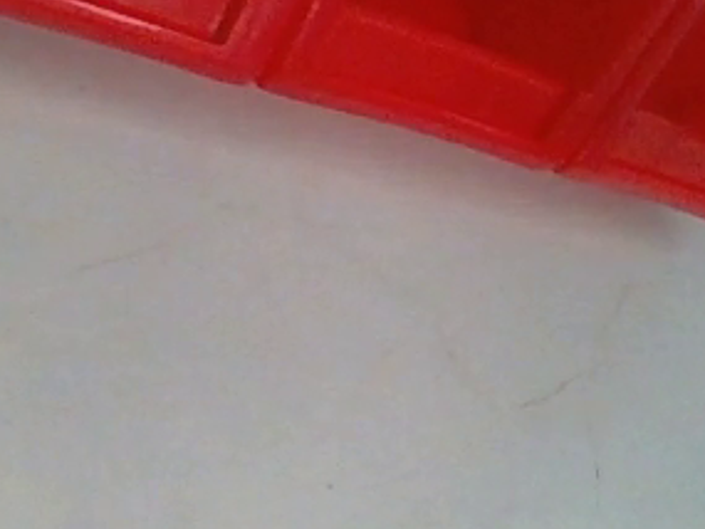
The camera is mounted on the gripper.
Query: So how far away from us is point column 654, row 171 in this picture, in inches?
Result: 14.1 in
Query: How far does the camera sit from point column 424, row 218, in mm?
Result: 327 mm
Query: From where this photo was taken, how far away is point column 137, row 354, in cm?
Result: 24.4 cm
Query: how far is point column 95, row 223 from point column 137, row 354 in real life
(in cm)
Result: 3.5 cm
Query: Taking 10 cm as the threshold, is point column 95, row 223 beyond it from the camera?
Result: yes
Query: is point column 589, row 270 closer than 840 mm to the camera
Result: yes
